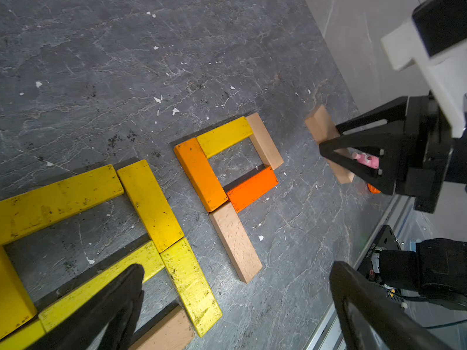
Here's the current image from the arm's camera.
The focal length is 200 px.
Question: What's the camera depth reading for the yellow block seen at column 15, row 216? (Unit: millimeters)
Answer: 153

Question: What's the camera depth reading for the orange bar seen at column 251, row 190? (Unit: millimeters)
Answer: 274

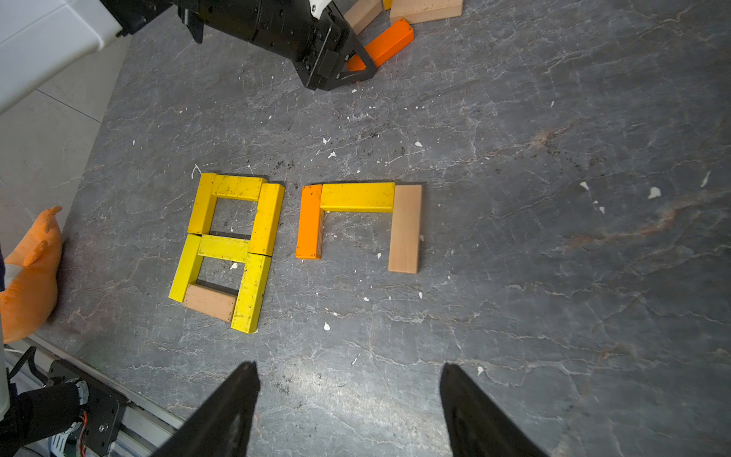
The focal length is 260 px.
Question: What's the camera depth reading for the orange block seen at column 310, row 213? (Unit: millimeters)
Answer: 318

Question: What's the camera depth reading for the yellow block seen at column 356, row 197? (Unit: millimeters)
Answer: 301

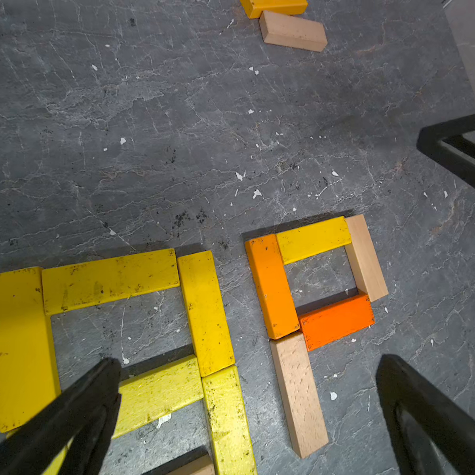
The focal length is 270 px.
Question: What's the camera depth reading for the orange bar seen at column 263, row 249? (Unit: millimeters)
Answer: 250

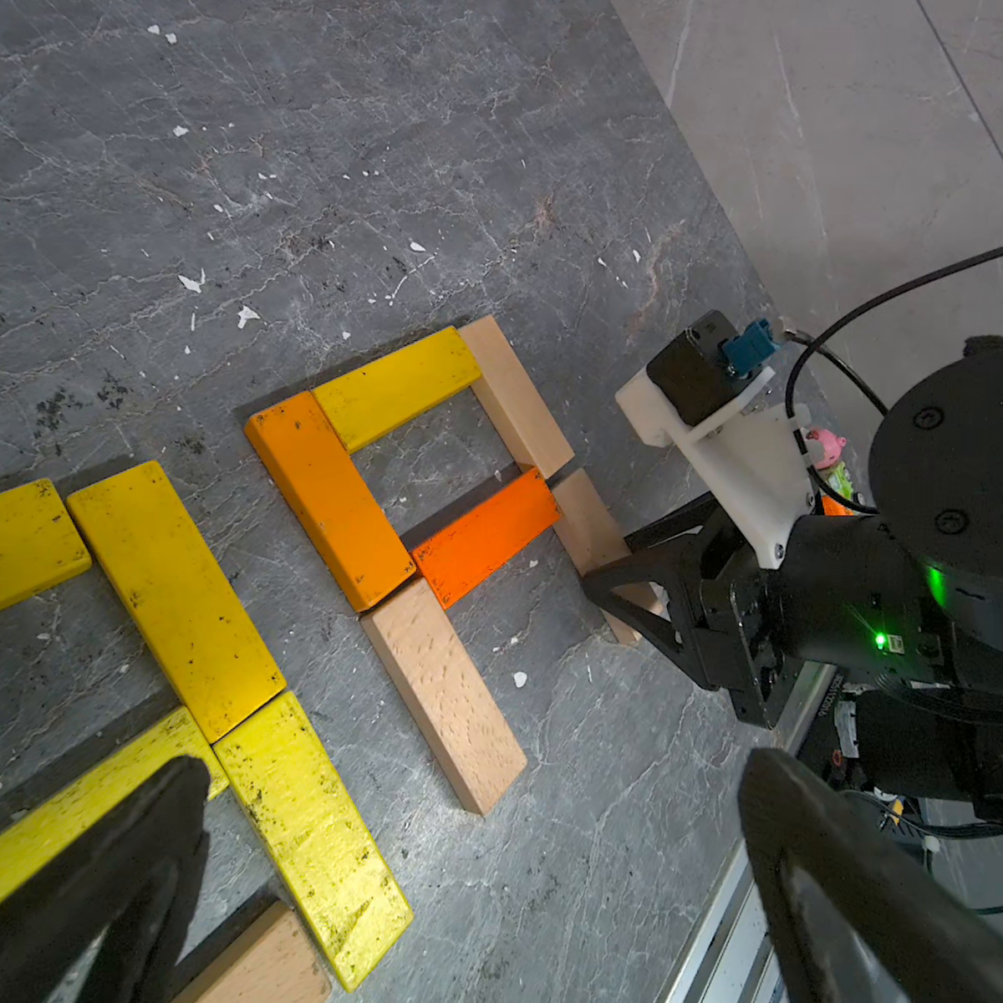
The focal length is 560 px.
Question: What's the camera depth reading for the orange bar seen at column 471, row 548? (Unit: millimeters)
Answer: 262

